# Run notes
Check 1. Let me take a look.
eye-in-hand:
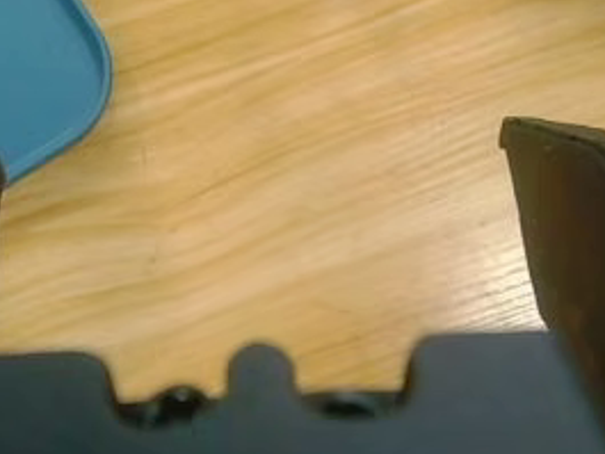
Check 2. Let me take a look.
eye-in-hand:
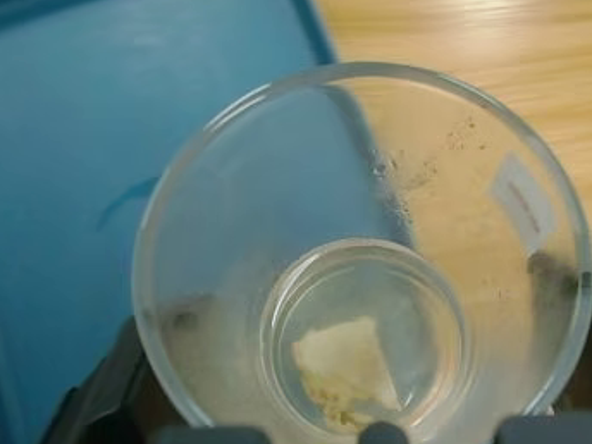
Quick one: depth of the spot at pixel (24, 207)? Roughly 22.4 cm from the viewpoint.
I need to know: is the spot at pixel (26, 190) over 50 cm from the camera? no
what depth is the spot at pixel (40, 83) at Around 24.4 cm.
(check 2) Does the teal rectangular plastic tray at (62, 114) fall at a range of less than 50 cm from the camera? yes
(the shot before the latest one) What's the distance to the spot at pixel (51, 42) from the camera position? It's 27.4 cm away.
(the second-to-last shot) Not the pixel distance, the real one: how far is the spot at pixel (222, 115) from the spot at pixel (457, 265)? Approximately 11.3 cm.
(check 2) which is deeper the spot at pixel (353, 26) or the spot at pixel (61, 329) It would be the spot at pixel (353, 26).
